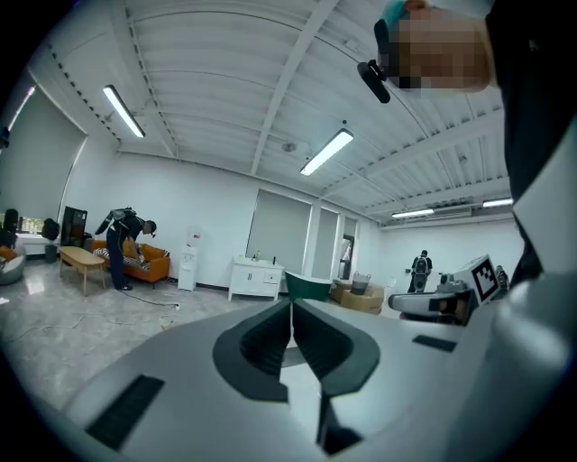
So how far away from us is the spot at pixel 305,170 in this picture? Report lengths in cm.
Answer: I'd say 227.9 centimeters.
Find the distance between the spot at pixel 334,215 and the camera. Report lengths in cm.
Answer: Estimated at 406.4 centimeters.
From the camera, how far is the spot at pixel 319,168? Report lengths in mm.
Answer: It's 2635 millimeters away.
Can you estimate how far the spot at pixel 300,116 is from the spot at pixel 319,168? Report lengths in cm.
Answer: approx 126.2 centimeters
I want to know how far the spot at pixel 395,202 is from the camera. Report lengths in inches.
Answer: The camera is 122.7 inches from the spot at pixel 395,202.
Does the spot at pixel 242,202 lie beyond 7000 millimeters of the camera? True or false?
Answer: false
